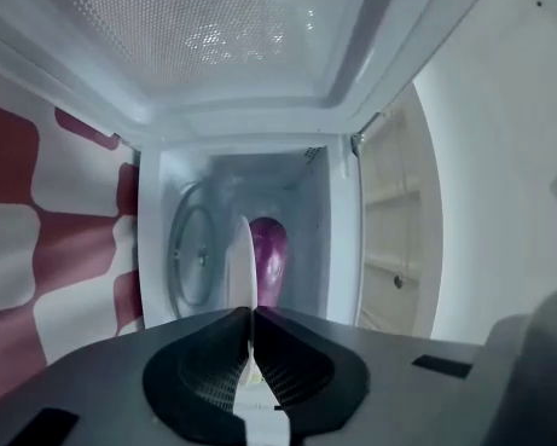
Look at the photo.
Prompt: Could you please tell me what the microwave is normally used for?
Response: It is normally used for heating or cooking food.

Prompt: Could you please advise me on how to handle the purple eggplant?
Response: Grasp it gently around its body so that the smooth skin isn't bruised or allowed to slip.

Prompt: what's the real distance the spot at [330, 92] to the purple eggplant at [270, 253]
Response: ~12.9 cm

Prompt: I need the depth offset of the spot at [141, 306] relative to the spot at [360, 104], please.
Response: ~6.3 cm

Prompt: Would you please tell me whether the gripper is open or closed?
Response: Closed on a thin white object.

